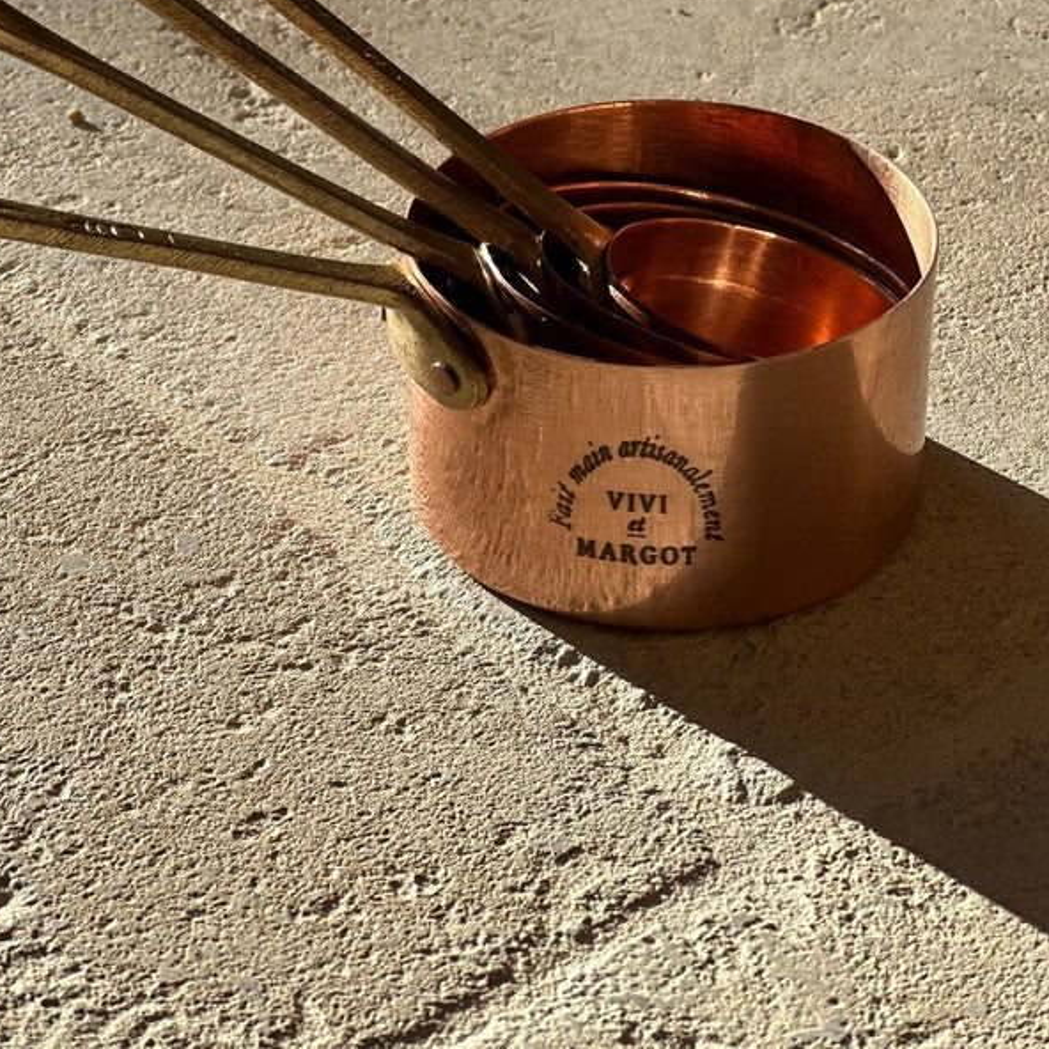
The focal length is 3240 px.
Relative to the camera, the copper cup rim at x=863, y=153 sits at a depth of 53.4 centimetres.
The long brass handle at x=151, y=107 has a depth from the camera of 48.5 centimetres.
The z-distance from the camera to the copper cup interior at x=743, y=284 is 56.1 centimetres.
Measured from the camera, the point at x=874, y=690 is 50.8 centimetres away.
